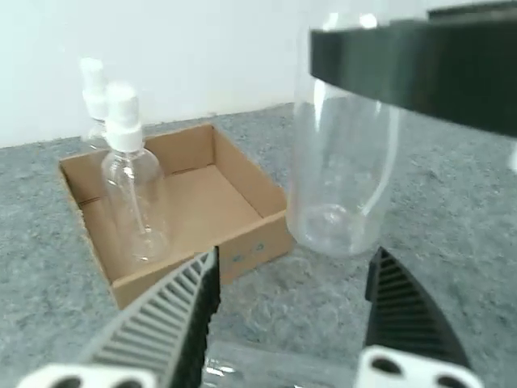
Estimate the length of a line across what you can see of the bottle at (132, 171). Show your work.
True span ≈ 4.1 cm
Edge pixels: (104, 178), (160, 166)
Apparent span = √((160 - 104)² + (178 - 166)²) = 57 px
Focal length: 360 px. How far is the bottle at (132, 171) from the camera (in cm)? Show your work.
Depth = focal length · true span / apparent span = 360 · 4.1 / 57 = 25.9 cm
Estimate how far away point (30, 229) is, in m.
0.333
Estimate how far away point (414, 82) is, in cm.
8.3
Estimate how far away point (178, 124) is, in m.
0.494
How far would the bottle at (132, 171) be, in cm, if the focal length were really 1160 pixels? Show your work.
Depth = focal length · true span / apparent span = 1160 · 4.1 / 57 = 83.4 cm
